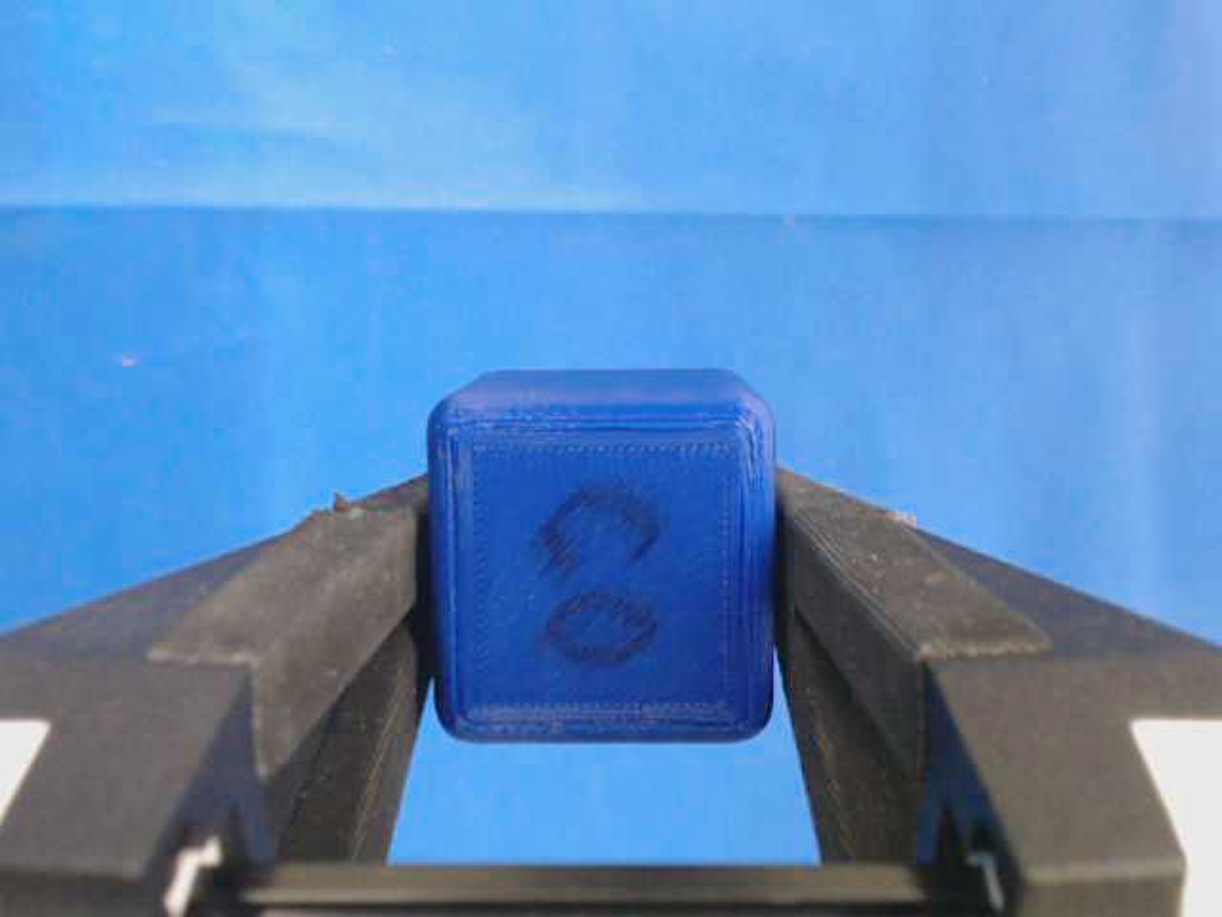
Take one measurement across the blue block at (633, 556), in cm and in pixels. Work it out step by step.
Real size ≈ 3.7 cm
Edge pixels: (432, 556), (772, 556)
Apparent size = 772 − 432 = 340 px
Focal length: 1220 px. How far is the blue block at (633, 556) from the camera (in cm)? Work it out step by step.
Depth = focal length × real size / apparent size = 1220 × 3.7 / 340 = 13.3 cm
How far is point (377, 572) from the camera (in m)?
0.122
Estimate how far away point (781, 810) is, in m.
0.314
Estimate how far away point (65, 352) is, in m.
0.308
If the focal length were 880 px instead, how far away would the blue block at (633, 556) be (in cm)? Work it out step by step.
Depth = focal length × real size / apparent size = 880 × 3.7 / 340 = 9.6 cm
